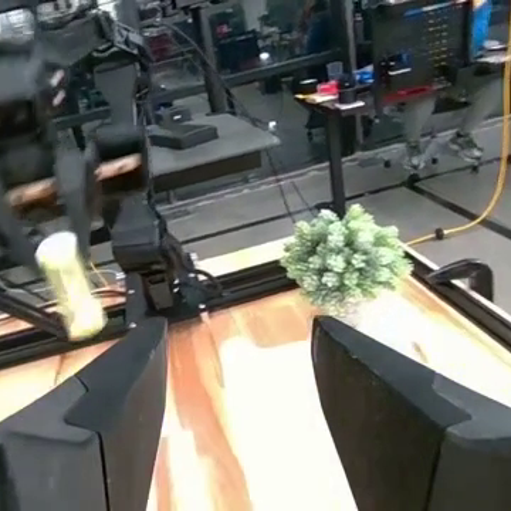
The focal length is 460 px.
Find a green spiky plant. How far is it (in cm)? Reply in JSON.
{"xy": [345, 263], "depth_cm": 54.0}
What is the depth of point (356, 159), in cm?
364.4
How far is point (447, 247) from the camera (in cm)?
230.6
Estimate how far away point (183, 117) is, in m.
1.278
